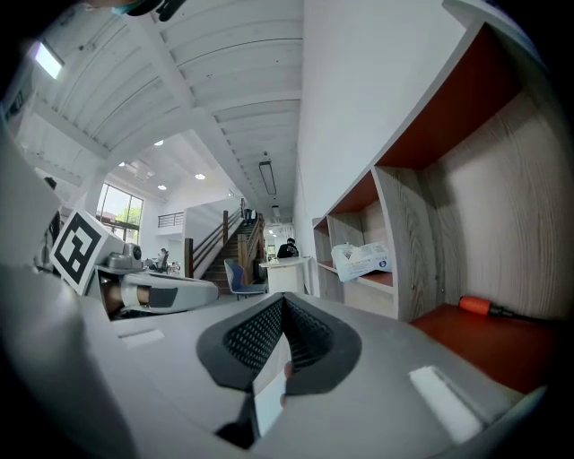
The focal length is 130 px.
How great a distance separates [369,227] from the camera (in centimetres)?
43.2

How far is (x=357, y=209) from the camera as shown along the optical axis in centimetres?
45.2

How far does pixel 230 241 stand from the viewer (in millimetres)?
4585

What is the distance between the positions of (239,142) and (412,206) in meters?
2.391

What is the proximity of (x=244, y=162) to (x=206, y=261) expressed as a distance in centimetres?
274.3

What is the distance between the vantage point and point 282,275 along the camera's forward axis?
4.106ft

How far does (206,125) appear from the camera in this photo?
134.9cm

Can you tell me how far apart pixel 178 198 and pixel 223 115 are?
6.313 metres

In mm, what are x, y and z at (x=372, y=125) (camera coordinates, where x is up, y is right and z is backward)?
(321, 271, -328)

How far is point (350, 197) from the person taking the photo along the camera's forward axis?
1.119ft

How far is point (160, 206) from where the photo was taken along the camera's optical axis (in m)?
5.661

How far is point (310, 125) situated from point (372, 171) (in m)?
1.184

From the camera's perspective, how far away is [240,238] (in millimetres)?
2671

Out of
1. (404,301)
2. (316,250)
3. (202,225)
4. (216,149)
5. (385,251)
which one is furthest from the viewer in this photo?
(202,225)

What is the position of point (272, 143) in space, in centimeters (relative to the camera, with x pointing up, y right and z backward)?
(137.0, -24.4, -202.0)

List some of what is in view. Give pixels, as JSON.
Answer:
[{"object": "sheet", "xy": [266, 394]}]

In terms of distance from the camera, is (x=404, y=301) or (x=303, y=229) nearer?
(x=404, y=301)

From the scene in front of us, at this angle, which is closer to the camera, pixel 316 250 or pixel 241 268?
pixel 316 250
